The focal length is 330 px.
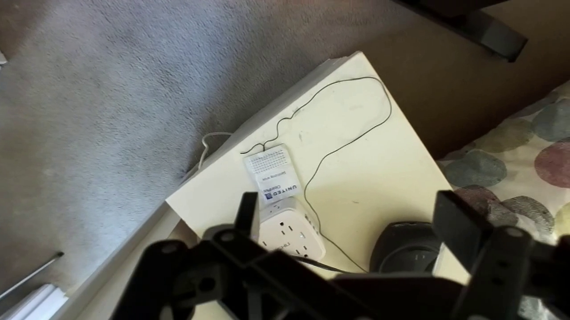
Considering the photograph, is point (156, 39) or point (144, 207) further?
point (144, 207)

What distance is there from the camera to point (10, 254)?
4.347ft

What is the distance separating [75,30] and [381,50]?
3.289 ft

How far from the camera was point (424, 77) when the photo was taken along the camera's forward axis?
3.508ft

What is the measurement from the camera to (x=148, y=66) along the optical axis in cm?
109.1

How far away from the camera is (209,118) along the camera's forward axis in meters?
1.127

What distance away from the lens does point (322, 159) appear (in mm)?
471

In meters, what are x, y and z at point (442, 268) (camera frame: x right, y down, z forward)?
(0.247, 0.169, 0.517)

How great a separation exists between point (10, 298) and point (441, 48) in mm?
1919

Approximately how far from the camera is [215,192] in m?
0.493

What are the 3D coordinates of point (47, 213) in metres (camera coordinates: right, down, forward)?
(-0.918, 0.199, 1.255)

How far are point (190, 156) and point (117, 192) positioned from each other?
32.1cm

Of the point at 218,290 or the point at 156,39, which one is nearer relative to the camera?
the point at 218,290

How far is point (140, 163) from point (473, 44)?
119.0 cm

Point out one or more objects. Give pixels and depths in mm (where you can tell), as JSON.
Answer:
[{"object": "white nightstand", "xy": [378, 186], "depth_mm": 482}, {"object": "thin dark wire", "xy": [363, 78]}, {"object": "white multi-outlet power block", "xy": [291, 233], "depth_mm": 465}, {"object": "paper", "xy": [272, 173], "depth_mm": 476}]

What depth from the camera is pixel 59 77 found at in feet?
3.657

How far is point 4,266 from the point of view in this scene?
1347 mm

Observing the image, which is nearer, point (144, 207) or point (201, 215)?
point (201, 215)
